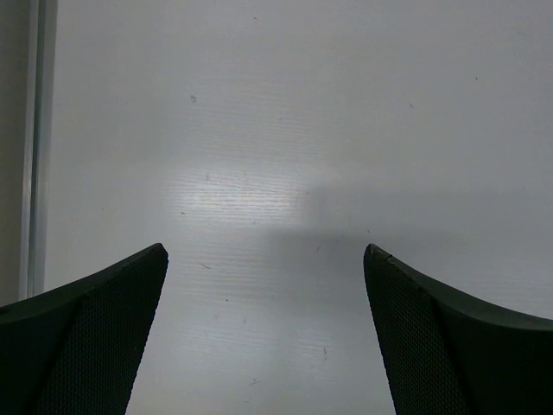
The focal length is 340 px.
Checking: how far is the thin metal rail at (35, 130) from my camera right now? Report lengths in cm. 36.9 cm
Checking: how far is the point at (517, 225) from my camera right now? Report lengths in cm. 31.6 cm
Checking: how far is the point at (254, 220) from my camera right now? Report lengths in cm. 33.9 cm
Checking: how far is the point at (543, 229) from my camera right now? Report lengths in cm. 31.4 cm
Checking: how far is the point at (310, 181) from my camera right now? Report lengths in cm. 33.4 cm
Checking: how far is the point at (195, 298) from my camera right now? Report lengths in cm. 34.5 cm
